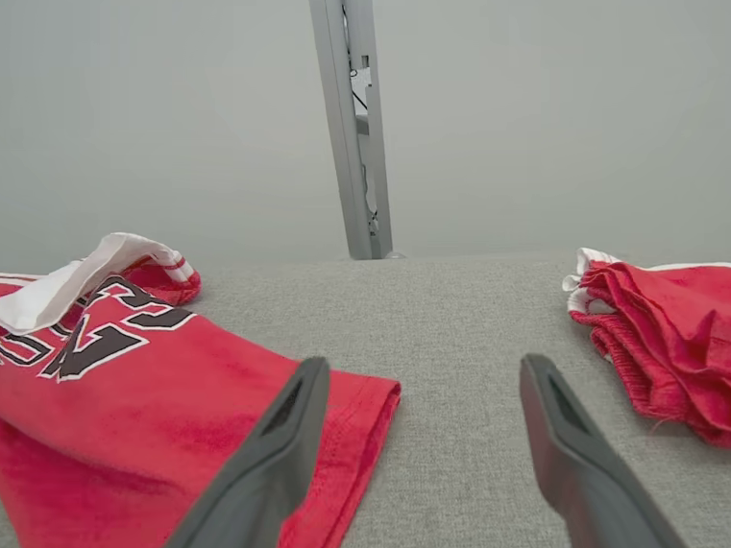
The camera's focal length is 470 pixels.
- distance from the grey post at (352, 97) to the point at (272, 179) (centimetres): 15
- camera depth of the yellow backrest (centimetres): No yellow backrest visible.
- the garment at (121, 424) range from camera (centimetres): 20
